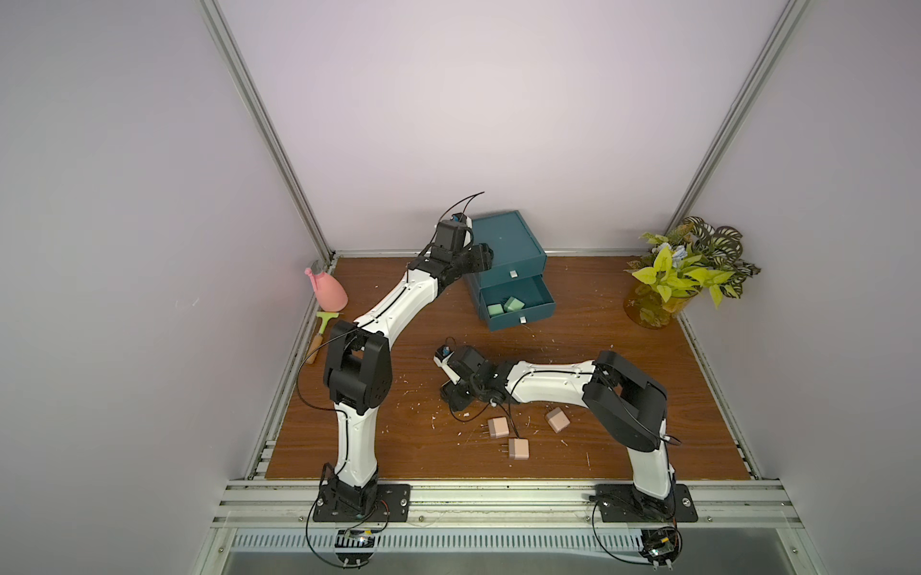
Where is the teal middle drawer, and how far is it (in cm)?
(539, 307), 90.1 cm
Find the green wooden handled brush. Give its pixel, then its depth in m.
(323, 315), 1.081 m
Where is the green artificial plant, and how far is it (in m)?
(698, 254), 0.869 m
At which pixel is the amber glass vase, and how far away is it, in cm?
(658, 297), 79.9 cm
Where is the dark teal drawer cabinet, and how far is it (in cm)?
(513, 288), 91.8 cm
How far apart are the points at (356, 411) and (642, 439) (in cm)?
42.8
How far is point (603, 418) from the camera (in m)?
0.503
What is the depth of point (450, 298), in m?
1.110
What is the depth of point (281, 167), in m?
0.978
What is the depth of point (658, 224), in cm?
116.2
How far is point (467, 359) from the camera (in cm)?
70.8
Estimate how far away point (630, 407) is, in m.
0.495
